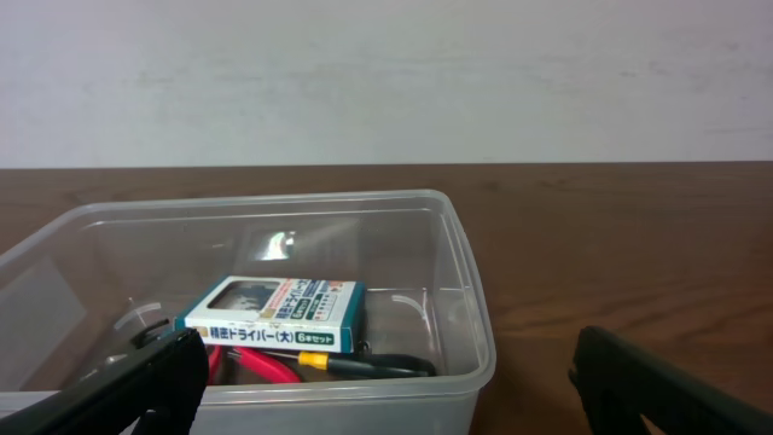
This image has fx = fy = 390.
1. What's the real length of the blue-and-white screwdriver-set box near <272, 313>, longest dimension in centimeters?
13.3 centimetres
2. Estimate how far from the lens the container is. (in centimeters)
34.5 centimetres
3. For this image, determine the depth of the screwdriver. (in centimeters)
27.5 centimetres
